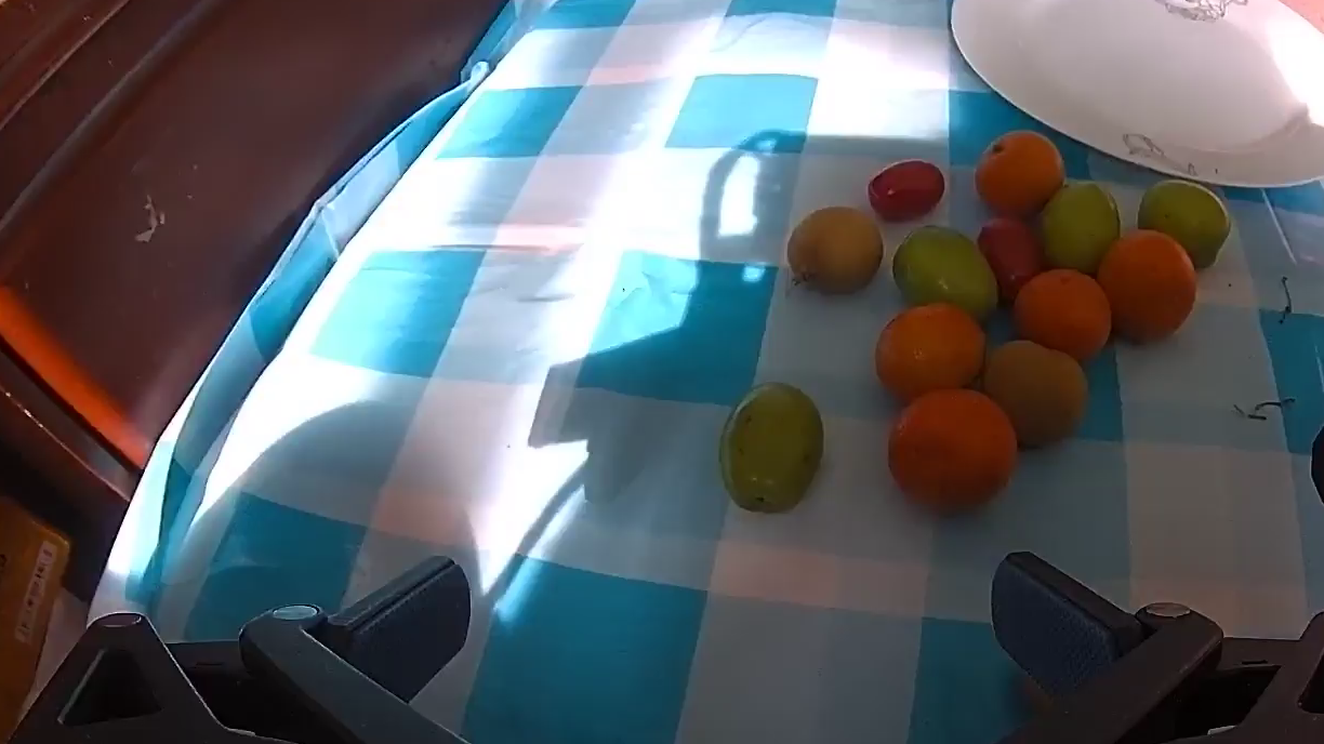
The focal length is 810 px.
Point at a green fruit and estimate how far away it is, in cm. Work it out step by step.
Position in the image: (770, 443)
Endpoints: (771, 384), (771, 512)
Size in pixels = 512 − 384 = 128 px
Actual size ≈ 3.4 cm
Depth = focal length × actual size ÷ size in pixels = 810 × 3.4 ÷ 128 = 21.5 cm
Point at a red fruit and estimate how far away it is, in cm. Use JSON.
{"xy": [914, 185], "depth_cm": 26.9}
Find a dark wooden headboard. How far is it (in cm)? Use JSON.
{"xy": [91, 165], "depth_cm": 18.4}
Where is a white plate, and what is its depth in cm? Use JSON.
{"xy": [1149, 57], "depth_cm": 32.2}
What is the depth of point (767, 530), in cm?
21.6
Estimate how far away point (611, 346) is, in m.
0.26
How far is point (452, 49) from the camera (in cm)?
37.9
